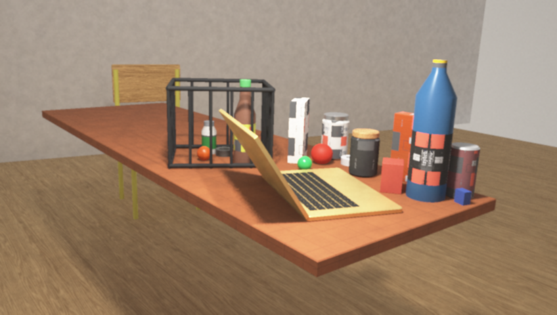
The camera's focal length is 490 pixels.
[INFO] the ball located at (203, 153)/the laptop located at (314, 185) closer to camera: The laptop.
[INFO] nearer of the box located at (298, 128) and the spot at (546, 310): The box located at (298, 128).
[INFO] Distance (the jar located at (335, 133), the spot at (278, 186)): 421 mm.
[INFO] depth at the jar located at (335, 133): 1411 mm.
